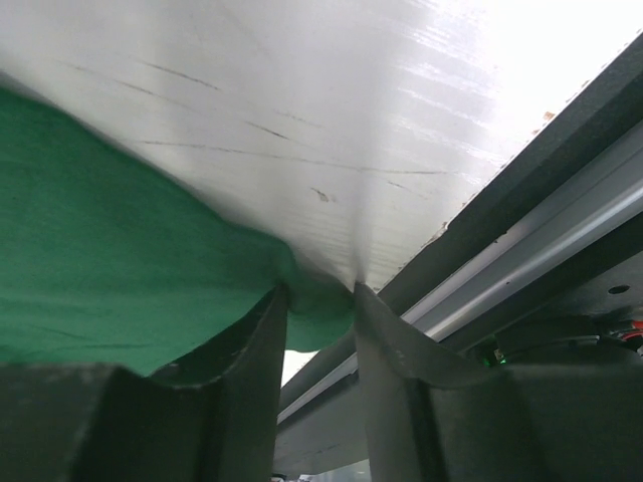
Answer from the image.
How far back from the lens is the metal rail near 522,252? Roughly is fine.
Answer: 14 centimetres
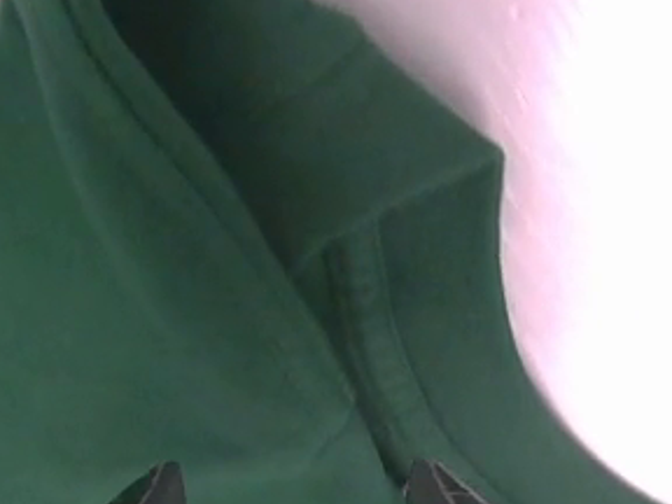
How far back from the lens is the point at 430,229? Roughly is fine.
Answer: 16 centimetres
